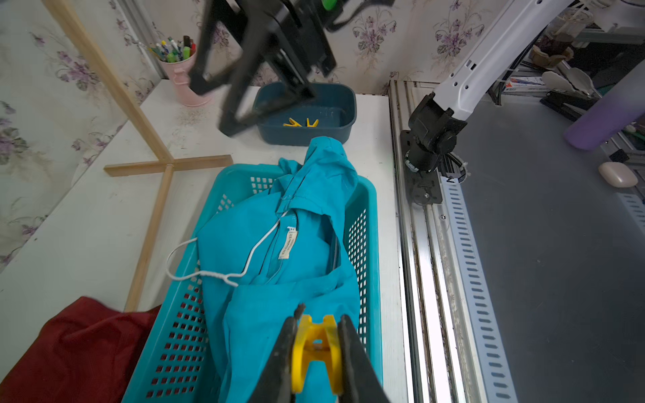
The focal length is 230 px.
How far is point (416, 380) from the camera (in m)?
0.326
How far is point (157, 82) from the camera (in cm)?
73.6
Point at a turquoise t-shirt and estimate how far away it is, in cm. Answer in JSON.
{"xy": [279, 243], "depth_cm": 29.9}
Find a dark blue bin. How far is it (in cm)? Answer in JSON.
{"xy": [346, 104], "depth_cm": 59.5}
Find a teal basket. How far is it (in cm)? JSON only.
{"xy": [368, 217], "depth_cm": 34.4}
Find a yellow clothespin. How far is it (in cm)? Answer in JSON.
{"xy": [316, 348], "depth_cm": 7.8}
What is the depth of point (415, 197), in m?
0.468
